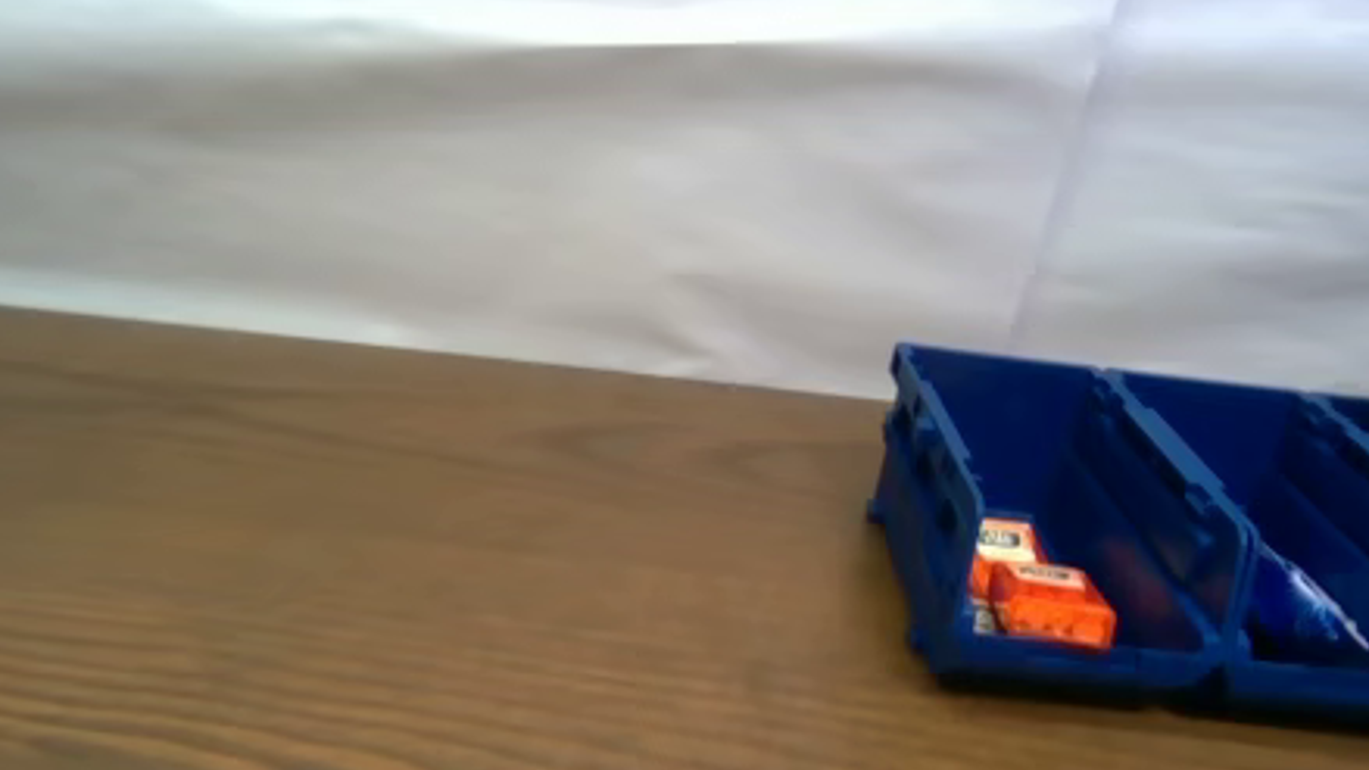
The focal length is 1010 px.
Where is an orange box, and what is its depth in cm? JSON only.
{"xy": [1049, 603], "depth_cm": 37.2}
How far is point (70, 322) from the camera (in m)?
0.600
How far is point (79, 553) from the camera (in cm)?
40.9
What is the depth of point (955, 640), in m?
0.369
